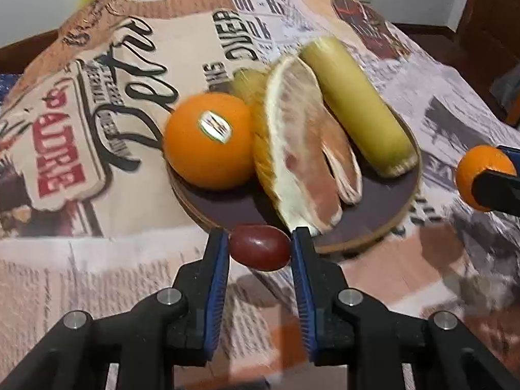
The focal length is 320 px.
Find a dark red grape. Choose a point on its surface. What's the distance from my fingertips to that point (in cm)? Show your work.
Where the fingertips would meet: at (261, 240), depth: about 13.1 cm
Dark red grape: at (259, 246), depth: about 12.1 cm
Ahead = object depth - fingertip depth = 12.1 - 13.1 = -1.0 cm
Right of the fingertips: about -0.1 cm
Down from the fingertips: about 0.0 cm
Total distance = sqrt(ahead^2 + right^2 + down^2) = sqrt((-1.0)^2 + (-0.1)^2 + 0.0^2) = 1.0 cm
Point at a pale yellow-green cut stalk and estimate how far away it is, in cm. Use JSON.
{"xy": [358, 109], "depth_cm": 21.1}
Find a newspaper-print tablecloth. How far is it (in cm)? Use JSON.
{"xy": [66, 278], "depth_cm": 15.3}
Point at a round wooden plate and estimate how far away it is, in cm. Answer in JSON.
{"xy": [384, 206], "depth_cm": 20.0}
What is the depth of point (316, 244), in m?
0.176
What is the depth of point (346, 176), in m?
0.199
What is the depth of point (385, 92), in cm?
31.5
